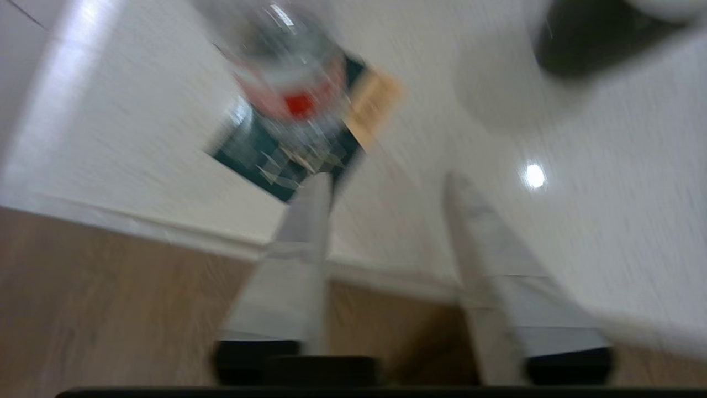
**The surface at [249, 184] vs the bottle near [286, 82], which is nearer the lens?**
I'd say the bottle near [286, 82].

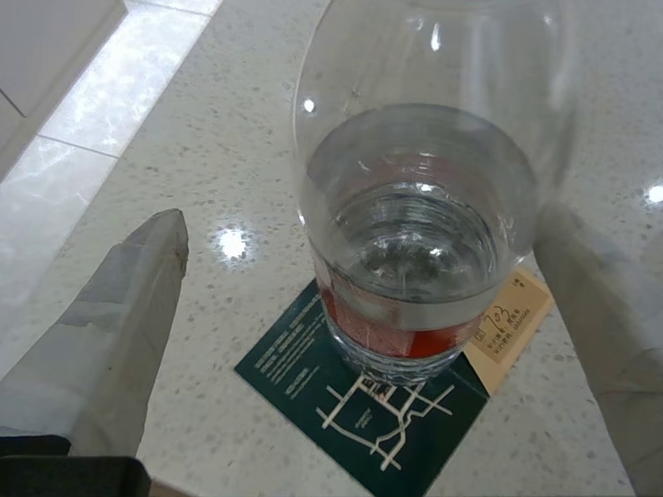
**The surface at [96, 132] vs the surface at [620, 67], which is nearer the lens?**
I'd say the surface at [620, 67].

